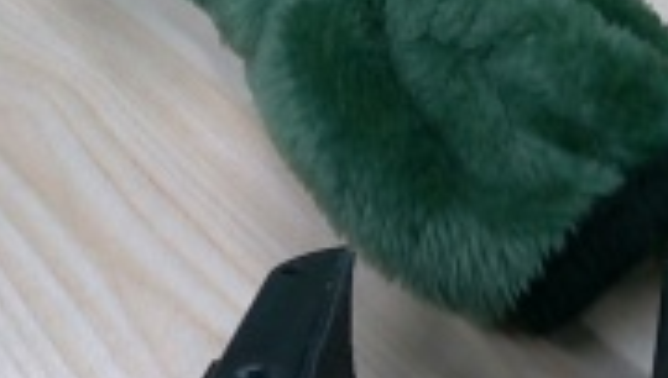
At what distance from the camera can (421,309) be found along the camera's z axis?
0.388ft

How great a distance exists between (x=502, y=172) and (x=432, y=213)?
1.0 cm

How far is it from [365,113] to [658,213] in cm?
4.2

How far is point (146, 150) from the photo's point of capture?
6.31 inches

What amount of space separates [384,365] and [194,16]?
91mm

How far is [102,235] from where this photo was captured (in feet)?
0.497

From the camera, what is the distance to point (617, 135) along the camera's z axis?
98mm

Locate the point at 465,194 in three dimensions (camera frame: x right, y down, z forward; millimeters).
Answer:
(17, 1, 103)

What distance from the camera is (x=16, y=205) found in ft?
0.528

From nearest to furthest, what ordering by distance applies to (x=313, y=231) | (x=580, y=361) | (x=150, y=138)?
(x=580, y=361) < (x=313, y=231) < (x=150, y=138)

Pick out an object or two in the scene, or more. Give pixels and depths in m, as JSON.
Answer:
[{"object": "dark cuff", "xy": [651, 227], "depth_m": 0.095}]

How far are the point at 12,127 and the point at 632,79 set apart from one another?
126 mm

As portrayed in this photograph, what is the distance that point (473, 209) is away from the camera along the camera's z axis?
101 mm

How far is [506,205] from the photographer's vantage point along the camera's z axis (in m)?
0.099

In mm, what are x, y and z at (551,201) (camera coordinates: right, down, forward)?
(27, 2, 96)

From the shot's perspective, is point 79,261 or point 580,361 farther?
point 79,261

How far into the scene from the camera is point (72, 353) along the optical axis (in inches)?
5.48

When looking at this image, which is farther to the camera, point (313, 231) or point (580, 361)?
point (313, 231)
